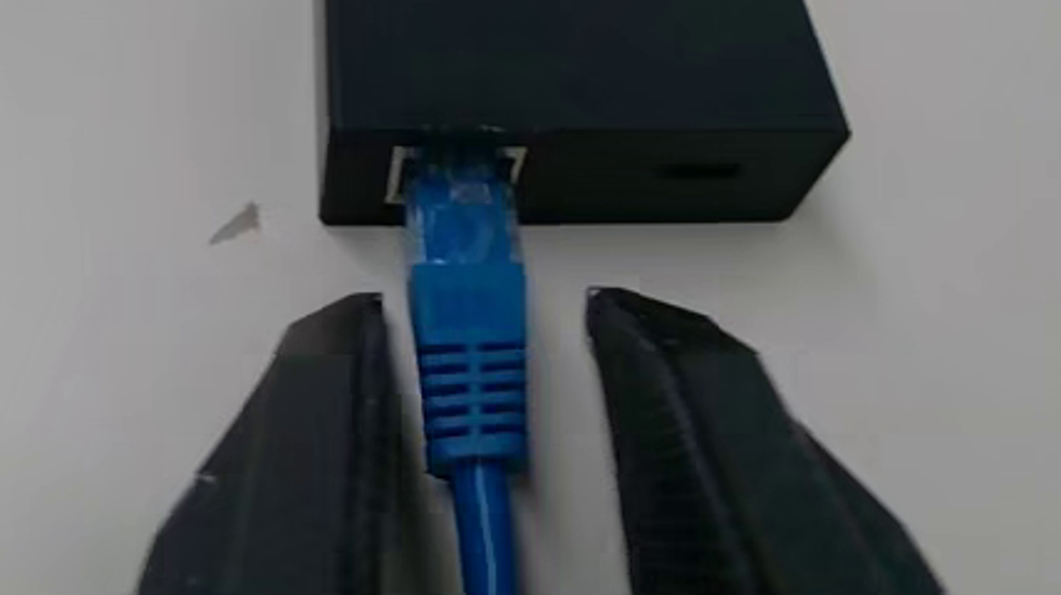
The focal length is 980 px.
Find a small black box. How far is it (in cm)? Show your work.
Position in the image: (581, 11)
Opposite edges: (321, 32), (812, 28)
Size in pixels = √((812 − 321)² + (32 − 28)²) = 491 px
Actual size ≈ 5.8 cm
Depth = focal length × actual size / size in pixels = 980 × 5.8 / 491 = 11.6 cm
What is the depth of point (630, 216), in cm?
12.0
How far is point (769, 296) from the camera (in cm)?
12.0
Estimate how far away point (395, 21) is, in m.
0.110
